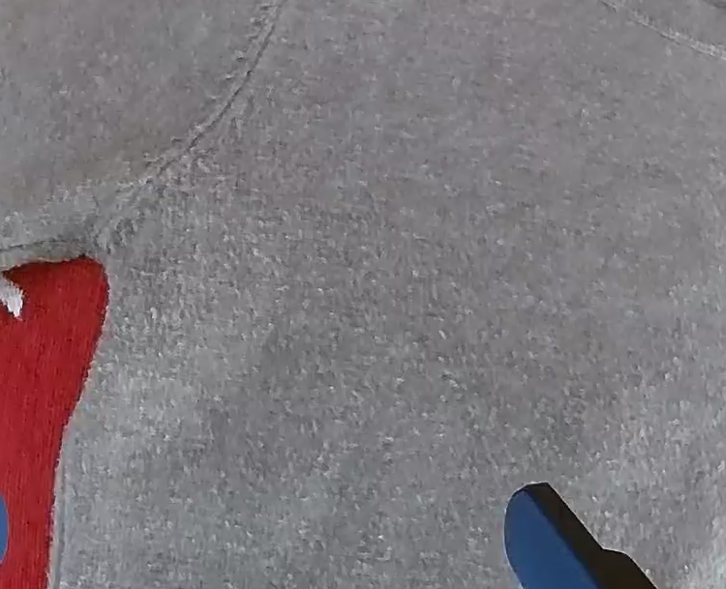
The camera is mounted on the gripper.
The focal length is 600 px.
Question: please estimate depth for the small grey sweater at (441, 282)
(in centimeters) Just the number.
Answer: 14.9

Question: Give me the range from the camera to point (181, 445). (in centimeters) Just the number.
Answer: 14.0

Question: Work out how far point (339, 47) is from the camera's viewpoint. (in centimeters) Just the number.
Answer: 16.0

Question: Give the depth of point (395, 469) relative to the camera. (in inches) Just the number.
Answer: 5.5

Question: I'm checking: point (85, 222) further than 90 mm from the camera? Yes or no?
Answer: Yes

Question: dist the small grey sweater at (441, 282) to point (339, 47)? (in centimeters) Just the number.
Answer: 7.2

